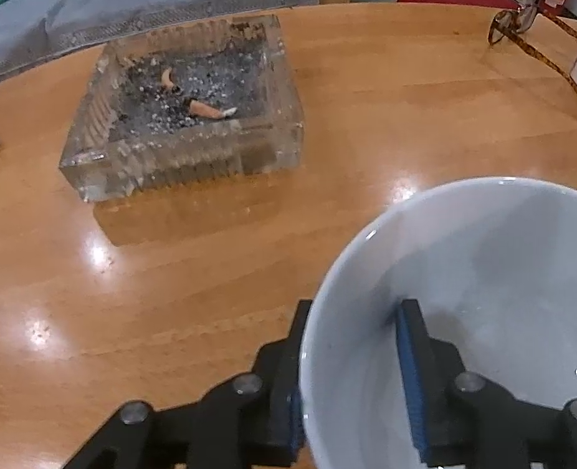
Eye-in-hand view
Is the point at (x=435, y=106) nearer the camera than the point at (x=291, y=441) is? (Y/N)

N.

Say which is more distant from the camera: the point at (x=413, y=130) or the point at (x=476, y=262).

The point at (x=413, y=130).

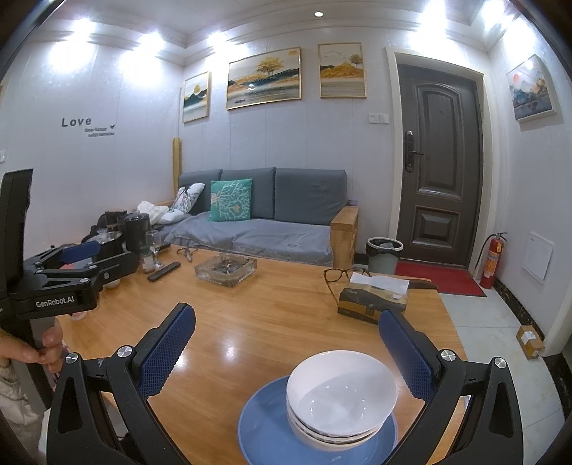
Is the point at (x=249, y=213) nearer the camera than the point at (x=291, y=384) is? (Y/N)

N.

Say which is more distant from the camera: the point at (x=293, y=265) or the point at (x=282, y=420).

The point at (x=293, y=265).

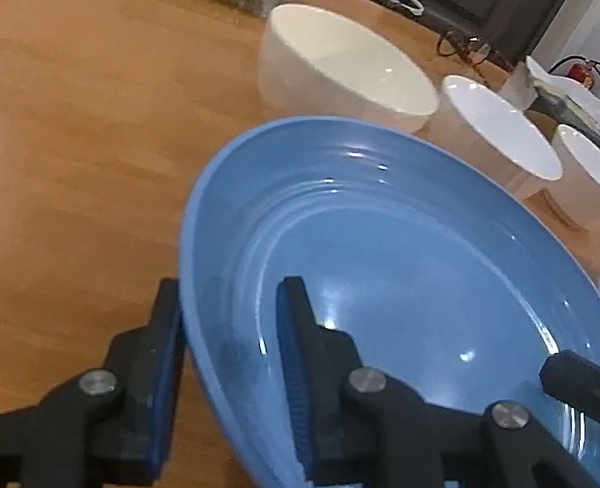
Is the point at (x=404, y=332) nearer the camera than the point at (x=464, y=106) is? (Y/N)

Y.

Say which is more distant from the camera: the point at (x=334, y=27) or the point at (x=101, y=325).

The point at (x=334, y=27).

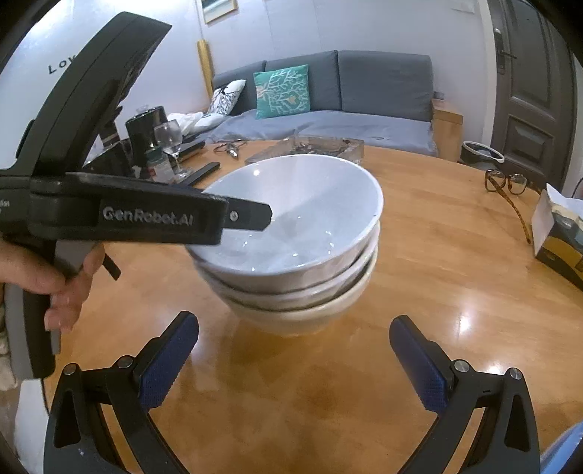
Is the point at (x=150, y=236) nearer the camera than the point at (x=474, y=137) is? (Y/N)

Y.

Say which is more distant from the camera: the point at (x=427, y=171) or the point at (x=123, y=198).

The point at (x=427, y=171).

